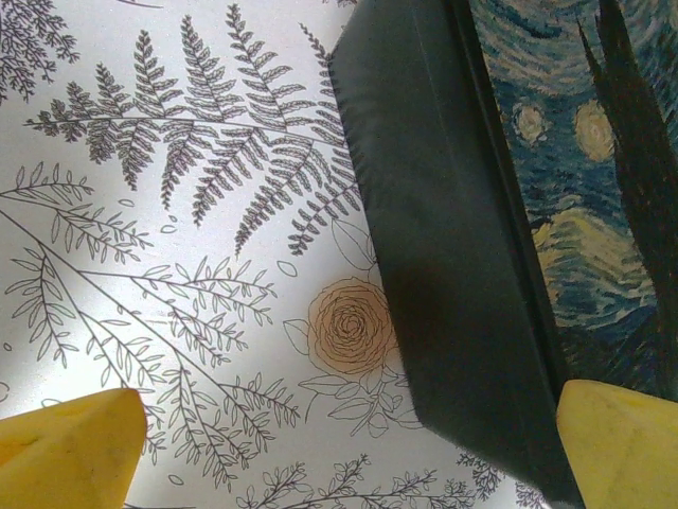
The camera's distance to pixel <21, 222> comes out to 0.14 meters.
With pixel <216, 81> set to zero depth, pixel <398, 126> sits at -0.03 meters.
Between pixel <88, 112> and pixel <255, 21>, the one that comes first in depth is pixel <88, 112>.
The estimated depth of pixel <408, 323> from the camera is 0.16 meters.
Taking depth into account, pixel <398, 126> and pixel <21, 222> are 0.13 meters apart.
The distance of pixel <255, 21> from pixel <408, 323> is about 0.14 meters.
